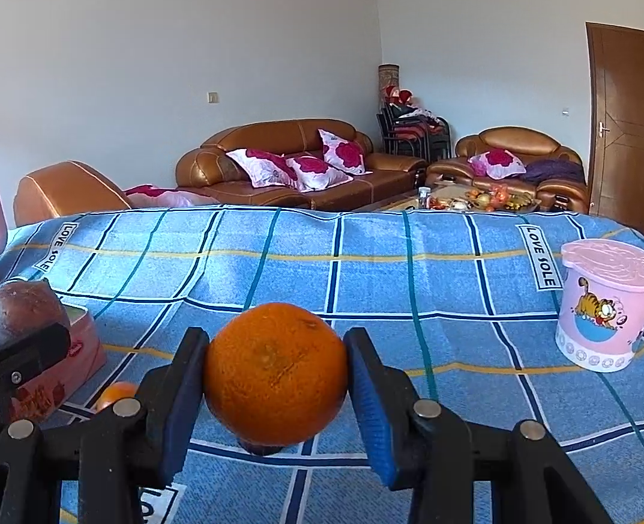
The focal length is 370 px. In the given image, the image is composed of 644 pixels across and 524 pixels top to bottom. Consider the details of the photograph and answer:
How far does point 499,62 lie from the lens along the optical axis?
3.29 metres

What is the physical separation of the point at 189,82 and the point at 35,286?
2.77 m

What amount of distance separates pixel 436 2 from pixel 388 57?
0.98 metres

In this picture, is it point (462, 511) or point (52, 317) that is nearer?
point (462, 511)

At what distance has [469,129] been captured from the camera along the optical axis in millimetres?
3760

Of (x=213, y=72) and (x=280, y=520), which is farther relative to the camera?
(x=213, y=72)

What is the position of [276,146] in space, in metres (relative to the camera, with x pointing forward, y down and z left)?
(2.790, -0.909, 0.343)

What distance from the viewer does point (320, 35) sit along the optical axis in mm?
3290

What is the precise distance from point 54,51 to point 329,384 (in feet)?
8.49

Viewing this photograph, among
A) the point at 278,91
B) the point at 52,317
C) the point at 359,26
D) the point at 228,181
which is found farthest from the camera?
the point at 359,26

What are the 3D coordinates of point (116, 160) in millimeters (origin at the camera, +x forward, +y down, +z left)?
(2132, -676, 1373)

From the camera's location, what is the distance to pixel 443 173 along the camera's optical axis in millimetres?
3180

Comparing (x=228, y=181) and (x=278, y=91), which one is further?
(x=278, y=91)

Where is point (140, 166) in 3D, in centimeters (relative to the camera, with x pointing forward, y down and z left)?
(228.6, -66.1, 125.4)

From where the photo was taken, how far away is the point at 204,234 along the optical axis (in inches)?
16.74

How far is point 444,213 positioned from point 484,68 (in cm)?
401.5

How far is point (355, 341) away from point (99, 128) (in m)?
2.53

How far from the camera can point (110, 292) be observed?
0.37 meters

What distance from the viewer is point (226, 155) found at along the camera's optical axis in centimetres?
241.9

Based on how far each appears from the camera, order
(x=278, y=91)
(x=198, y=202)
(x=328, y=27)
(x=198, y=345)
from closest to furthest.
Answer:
1. (x=198, y=345)
2. (x=198, y=202)
3. (x=278, y=91)
4. (x=328, y=27)

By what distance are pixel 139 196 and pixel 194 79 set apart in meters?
1.55

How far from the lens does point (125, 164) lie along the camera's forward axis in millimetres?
2196

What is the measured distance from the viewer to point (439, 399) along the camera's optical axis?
0.735 feet
